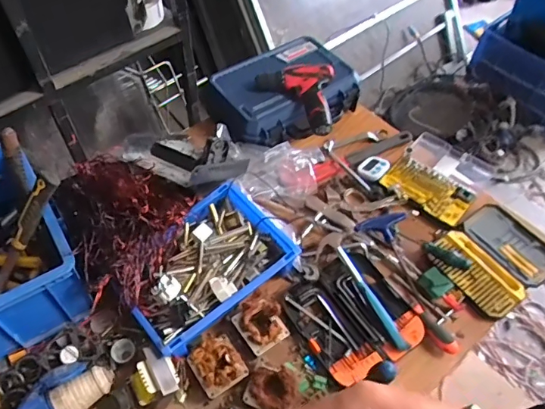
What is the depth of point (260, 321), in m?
0.807
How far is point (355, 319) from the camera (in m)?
0.851
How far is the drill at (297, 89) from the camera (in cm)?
107.7
